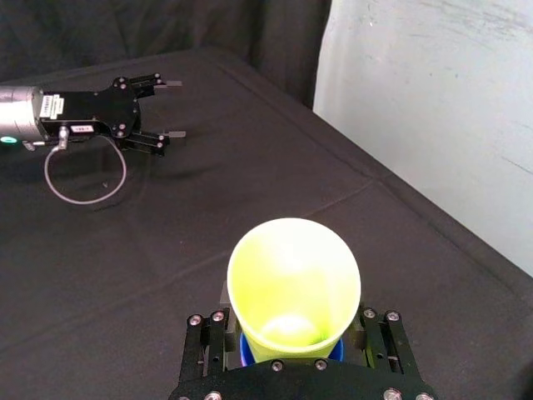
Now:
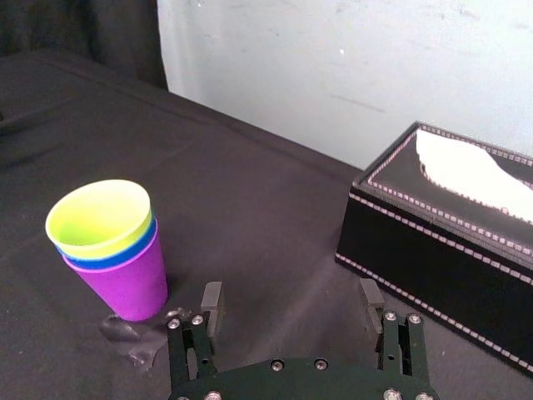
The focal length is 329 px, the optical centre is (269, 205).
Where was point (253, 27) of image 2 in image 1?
[428, 60]
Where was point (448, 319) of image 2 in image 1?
out of view
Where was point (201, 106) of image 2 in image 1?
[358, 148]
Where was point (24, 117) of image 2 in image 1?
[189, 124]
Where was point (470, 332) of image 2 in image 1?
out of view
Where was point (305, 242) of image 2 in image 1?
[471, 378]
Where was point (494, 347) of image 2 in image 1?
out of view
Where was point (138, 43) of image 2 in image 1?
[296, 52]
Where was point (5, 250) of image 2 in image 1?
[163, 278]
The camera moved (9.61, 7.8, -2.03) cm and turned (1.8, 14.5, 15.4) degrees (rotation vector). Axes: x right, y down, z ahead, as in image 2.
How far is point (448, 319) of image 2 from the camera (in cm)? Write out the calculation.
Same point in image 1: out of view, so can't triangulate
Depth ~ 25.4 cm
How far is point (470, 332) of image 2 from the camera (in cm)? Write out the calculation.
Same point in image 1: out of view, so can't triangulate
Depth ~ 24.6 cm
